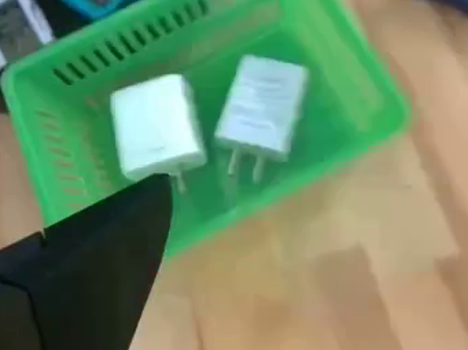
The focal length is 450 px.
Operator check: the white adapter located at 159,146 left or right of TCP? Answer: Looks like left.
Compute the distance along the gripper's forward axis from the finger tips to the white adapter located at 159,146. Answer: 3.9 in from the fingertips.
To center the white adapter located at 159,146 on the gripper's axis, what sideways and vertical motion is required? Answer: Shift 3.0 in left and 1.2 in down.
